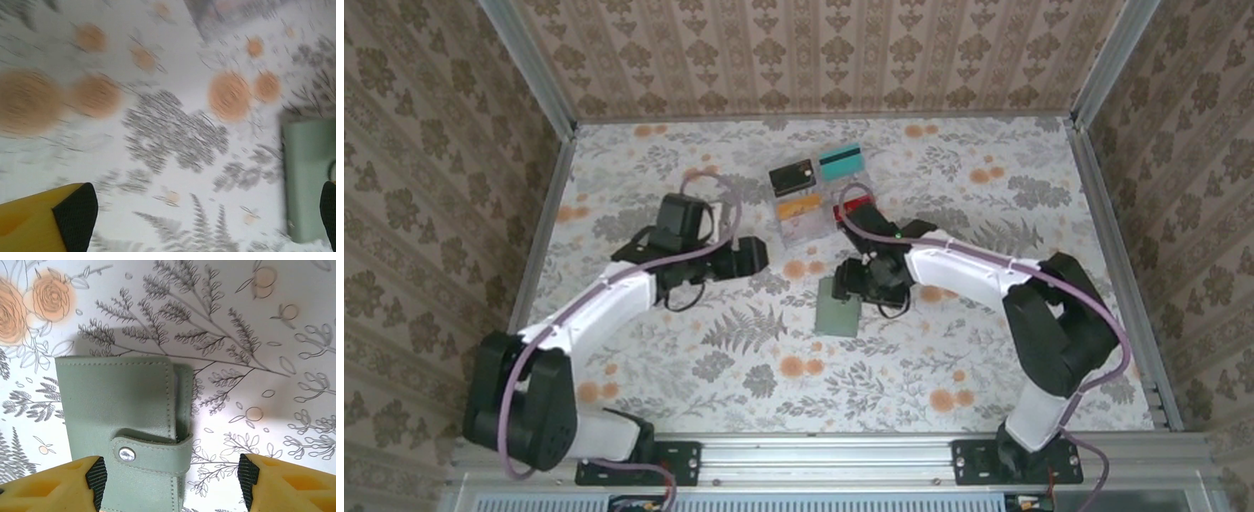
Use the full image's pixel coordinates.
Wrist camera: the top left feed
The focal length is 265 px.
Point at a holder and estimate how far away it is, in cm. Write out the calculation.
Position in the image: (315, 172)
Endpoints: (315, 119), (322, 239)
Span in the image = √((322 − 315)² + (239 − 119)²) = 120 px
Actual span ≈ 10.7 cm
Distance from the camera = focal length × actual span / span in the image = 265 × 10.7 / 120 = 23.6 cm
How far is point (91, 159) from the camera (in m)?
0.172
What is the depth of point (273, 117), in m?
0.244
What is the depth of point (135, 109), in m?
0.188
